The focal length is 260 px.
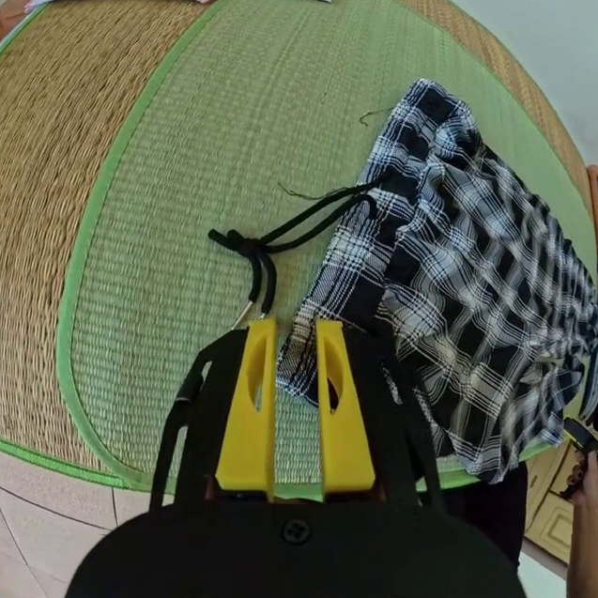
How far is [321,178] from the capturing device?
6.72 inches

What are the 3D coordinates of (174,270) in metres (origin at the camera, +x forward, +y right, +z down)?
(0.140, -0.070, -0.017)

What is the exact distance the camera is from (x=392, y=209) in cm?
17.5

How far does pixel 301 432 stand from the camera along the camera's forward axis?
0.16 meters

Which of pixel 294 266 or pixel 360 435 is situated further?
pixel 294 266

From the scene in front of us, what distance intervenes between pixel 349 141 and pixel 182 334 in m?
0.18

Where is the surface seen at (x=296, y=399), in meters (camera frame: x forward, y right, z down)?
(0.160, -0.002, 0.064)

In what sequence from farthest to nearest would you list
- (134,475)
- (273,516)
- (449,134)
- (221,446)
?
(449,134)
(134,475)
(221,446)
(273,516)

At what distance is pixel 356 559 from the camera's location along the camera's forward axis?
35mm

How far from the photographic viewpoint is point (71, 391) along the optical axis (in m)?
0.12

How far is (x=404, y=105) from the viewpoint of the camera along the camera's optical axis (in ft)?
0.61

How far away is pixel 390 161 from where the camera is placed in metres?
0.18

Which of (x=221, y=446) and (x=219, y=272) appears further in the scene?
(x=219, y=272)

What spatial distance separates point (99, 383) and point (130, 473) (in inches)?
2.41

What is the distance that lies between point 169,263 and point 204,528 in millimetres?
132

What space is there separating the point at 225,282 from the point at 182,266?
27mm

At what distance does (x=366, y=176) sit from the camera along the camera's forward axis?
179 mm

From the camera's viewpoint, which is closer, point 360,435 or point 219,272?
point 360,435

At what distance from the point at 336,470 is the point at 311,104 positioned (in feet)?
0.72

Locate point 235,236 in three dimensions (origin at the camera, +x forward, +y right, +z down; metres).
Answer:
(0.149, -0.037, -0.037)

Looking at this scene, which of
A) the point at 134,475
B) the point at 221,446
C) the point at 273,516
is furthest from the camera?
the point at 134,475

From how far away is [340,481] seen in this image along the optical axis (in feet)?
0.19

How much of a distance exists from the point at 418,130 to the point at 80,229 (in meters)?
0.26
